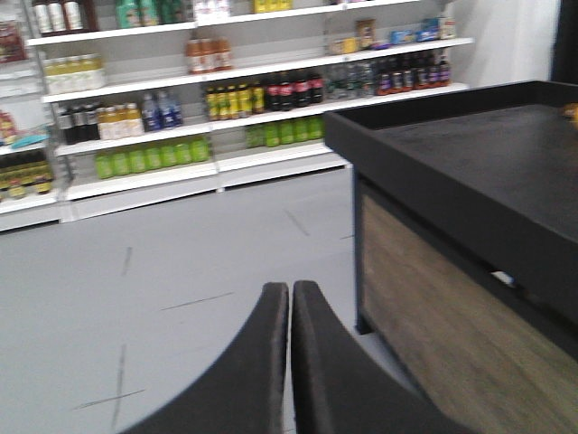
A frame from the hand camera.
1. farther from camera: pixel (451, 402) than pixel (215, 42)? (Y/N)
N
2. Tell me which of pixel (457, 94) and pixel (386, 234) is more distant from the lens.
pixel (457, 94)
3. what depth is pixel (176, 306) at
Answer in centimeters. A rough figure will do. Leave out the unit.
175
4. Who's farther from the camera here, pixel (380, 196) or pixel (571, 246)?
pixel (380, 196)
